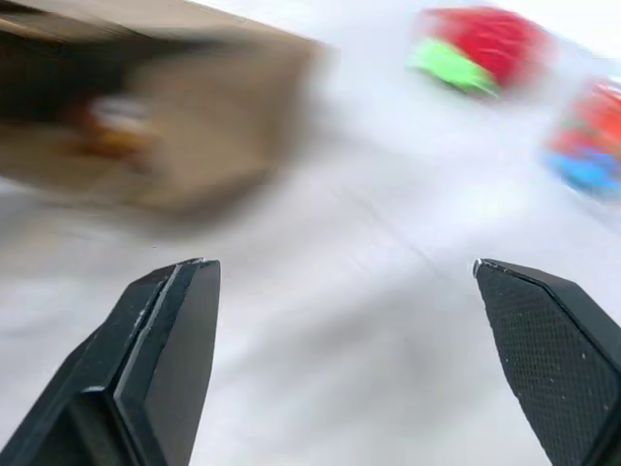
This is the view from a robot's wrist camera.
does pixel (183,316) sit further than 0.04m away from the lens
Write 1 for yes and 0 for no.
1
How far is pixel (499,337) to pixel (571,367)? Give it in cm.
Roughly 2.5cm
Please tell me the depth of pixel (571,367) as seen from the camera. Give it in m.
Roughly 0.067m
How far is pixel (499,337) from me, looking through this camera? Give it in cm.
Roughly 9.2cm
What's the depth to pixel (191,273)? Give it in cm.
Roughly 7.8cm
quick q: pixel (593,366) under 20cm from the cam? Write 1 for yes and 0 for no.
1
